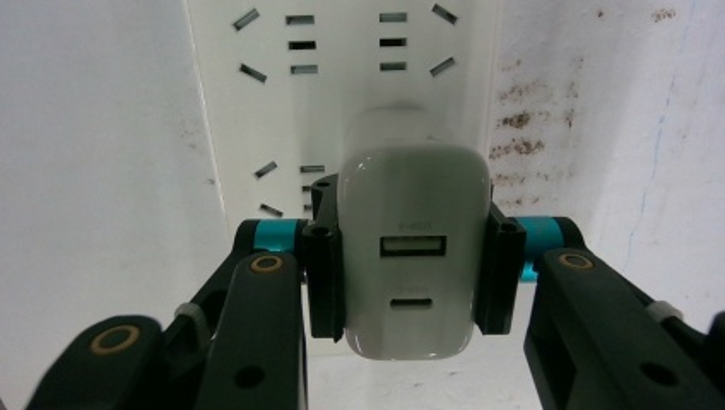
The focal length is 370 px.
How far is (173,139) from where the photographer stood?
0.14 m

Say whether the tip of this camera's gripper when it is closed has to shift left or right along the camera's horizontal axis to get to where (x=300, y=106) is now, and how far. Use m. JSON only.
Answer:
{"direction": "left", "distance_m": 0.027}

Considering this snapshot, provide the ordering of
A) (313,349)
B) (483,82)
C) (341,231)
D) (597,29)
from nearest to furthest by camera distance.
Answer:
1. (341,231)
2. (483,82)
3. (597,29)
4. (313,349)

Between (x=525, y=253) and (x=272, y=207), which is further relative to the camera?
(x=272, y=207)

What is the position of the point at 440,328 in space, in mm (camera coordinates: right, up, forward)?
(19, -31, 91)

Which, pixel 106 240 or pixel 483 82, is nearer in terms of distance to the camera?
pixel 483 82

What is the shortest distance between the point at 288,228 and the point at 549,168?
0.11 meters

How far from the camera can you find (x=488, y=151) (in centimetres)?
14.5

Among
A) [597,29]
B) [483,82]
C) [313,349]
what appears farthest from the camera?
[313,349]

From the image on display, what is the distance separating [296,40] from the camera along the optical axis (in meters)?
0.10

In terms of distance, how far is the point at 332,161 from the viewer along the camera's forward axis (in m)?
0.11

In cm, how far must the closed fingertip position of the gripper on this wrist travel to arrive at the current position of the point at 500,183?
6.3

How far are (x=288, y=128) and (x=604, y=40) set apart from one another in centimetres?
11.8

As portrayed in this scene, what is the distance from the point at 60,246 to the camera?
150 mm

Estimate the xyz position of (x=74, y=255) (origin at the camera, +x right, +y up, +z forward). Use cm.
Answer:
(-11.8, -2.1, 15.2)

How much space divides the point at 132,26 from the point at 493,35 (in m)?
0.12

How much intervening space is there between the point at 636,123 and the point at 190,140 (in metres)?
0.17

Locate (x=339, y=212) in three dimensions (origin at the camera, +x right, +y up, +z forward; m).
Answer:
(-0.005, -0.002, 0.085)

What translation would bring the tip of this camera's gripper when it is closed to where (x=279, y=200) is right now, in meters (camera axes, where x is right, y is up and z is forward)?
(-0.035, 0.008, 0.006)

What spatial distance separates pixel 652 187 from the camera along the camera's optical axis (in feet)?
0.51

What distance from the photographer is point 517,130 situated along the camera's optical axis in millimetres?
144

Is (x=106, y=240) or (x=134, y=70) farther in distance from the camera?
(x=106, y=240)

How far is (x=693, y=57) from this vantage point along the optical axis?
13.7cm

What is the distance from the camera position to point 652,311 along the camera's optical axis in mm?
67

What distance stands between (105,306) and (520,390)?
0.21m

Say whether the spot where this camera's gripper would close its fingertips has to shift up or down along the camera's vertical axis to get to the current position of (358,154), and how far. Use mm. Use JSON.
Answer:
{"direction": "up", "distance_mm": 17}

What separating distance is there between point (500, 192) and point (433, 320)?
0.08 meters
